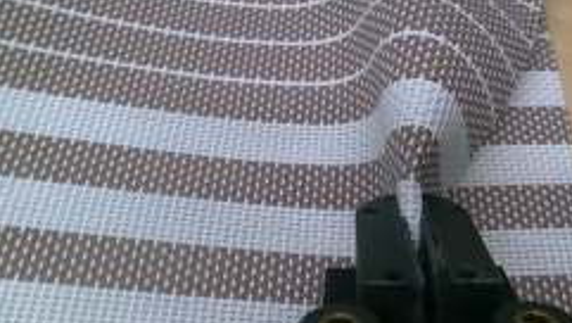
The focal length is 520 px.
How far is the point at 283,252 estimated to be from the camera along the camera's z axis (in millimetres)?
105

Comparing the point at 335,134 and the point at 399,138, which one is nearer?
the point at 399,138

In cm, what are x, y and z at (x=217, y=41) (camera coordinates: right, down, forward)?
(-1.8, -3.2, 14.5)

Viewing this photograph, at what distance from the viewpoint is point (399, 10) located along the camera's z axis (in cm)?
11.6

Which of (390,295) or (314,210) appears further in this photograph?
(314,210)

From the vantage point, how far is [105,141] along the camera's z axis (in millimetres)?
126

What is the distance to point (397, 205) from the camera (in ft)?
0.319

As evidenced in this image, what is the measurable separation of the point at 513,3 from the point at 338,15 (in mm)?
48

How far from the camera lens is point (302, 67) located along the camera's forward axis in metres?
0.138

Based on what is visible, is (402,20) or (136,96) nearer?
(402,20)

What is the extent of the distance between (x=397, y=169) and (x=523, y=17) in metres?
0.069

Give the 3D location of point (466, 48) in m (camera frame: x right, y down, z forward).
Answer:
(0.040, -0.025, 0.111)

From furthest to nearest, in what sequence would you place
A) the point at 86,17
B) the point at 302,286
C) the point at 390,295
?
the point at 86,17, the point at 302,286, the point at 390,295

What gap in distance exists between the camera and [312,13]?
14.7 cm

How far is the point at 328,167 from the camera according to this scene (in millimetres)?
118

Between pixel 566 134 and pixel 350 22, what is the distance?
62 mm

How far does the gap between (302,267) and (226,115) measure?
0.045 meters

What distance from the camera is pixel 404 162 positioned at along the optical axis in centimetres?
9.7

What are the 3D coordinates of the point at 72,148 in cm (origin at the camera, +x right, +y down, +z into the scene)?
(-4.7, -0.3, 12.5)

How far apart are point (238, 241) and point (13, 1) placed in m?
0.099

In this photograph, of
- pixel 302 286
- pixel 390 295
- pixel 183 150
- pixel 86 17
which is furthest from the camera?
pixel 86 17

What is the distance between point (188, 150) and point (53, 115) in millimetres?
34

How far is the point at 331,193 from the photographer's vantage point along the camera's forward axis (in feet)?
0.372
